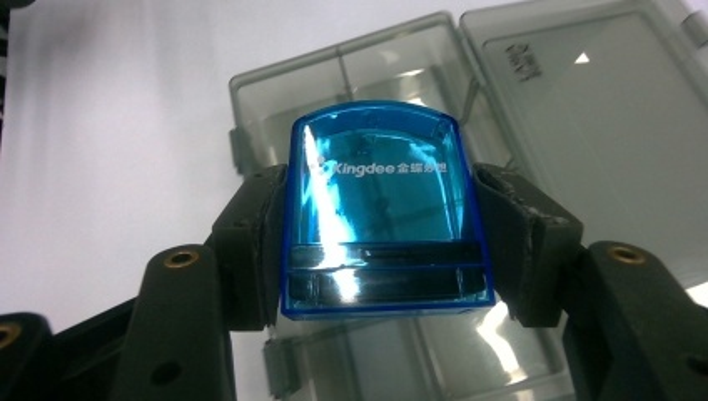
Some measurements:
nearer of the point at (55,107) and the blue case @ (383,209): blue case @ (383,209)
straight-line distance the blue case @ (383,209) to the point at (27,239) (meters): 0.278
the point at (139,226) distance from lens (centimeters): 23.4
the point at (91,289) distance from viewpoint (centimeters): 22.5
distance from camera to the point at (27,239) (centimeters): 24.4
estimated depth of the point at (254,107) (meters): 0.250
